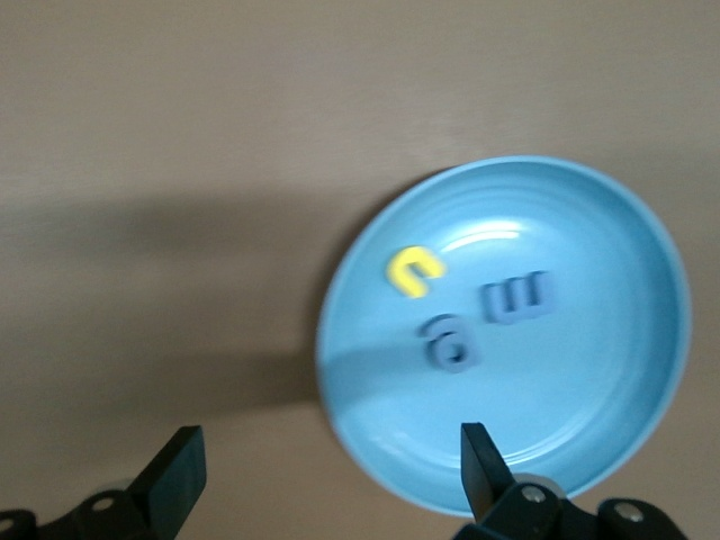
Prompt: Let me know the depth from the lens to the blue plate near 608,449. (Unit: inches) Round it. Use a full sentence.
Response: In camera coordinates, the blue plate near 608,449 has a depth of 10 in.

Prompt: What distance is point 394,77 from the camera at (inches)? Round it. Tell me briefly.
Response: The range from the camera to point 394,77 is 9 in.

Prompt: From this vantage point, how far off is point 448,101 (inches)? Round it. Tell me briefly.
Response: Point 448,101 has a depth from the camera of 9 in.

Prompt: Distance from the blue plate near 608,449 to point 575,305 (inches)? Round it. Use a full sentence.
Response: Point 575,305 and the blue plate near 608,449 sit about 3 in from each other.

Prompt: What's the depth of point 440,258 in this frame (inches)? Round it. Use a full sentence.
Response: Seen from the camera, point 440,258 lies at a depth of 9 in.

